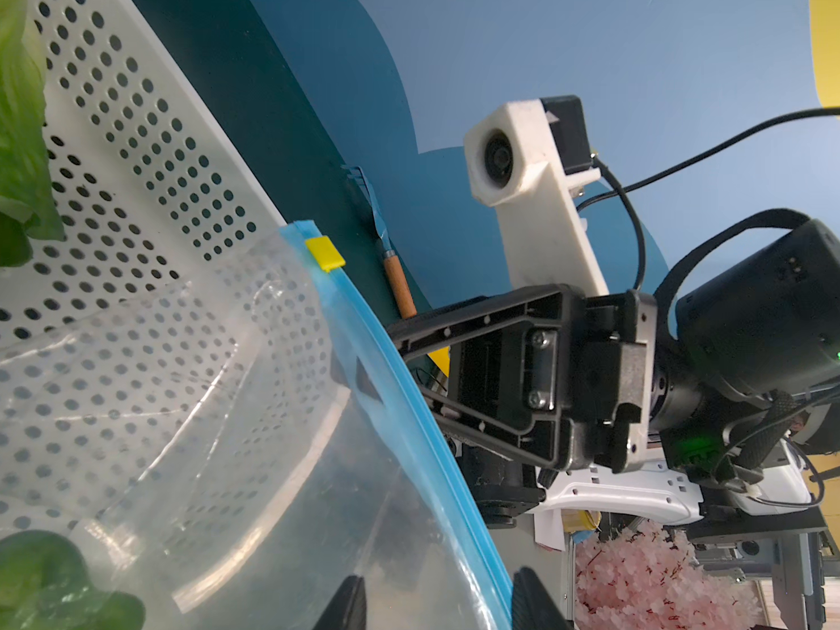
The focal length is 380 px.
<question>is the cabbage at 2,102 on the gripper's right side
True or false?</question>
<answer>false</answer>
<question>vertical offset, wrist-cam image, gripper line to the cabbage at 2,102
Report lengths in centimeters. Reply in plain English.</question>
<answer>In tool coordinates, the vertical delta from the gripper's pointing axis to the cabbage at 2,102 is 10.7 cm up.</answer>
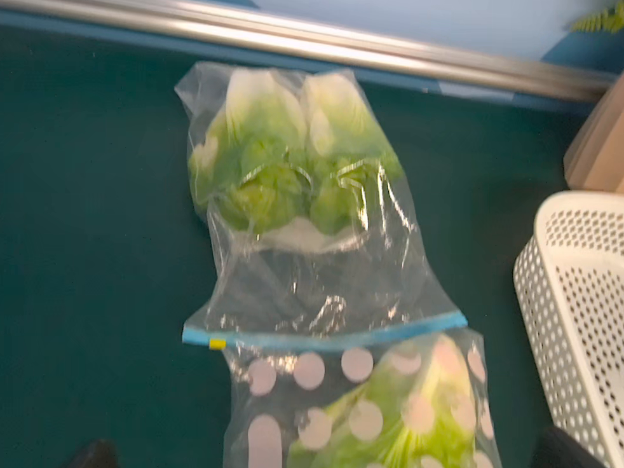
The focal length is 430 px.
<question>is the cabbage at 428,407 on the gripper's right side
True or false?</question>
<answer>true</answer>
